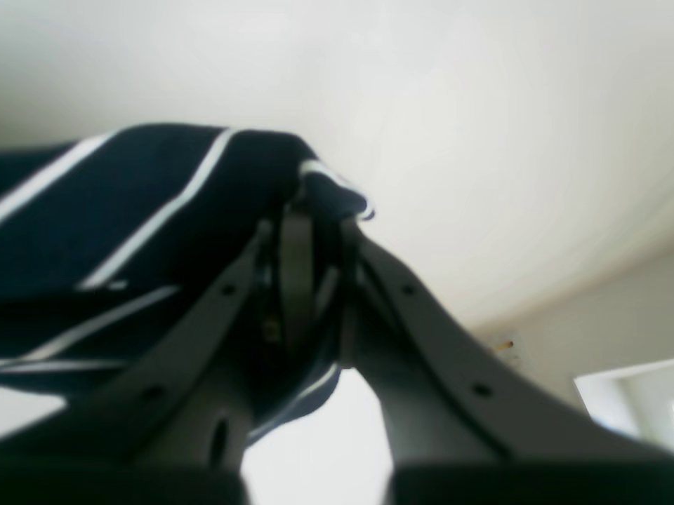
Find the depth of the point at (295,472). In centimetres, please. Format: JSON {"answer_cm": 46.9}
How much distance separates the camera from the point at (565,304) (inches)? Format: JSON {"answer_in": 46.4}
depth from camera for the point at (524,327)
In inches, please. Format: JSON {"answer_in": 50.6}
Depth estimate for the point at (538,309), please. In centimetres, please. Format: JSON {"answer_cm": 126.7}
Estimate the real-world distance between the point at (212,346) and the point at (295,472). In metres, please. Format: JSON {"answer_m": 0.476}
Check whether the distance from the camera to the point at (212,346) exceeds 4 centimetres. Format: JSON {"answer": true}
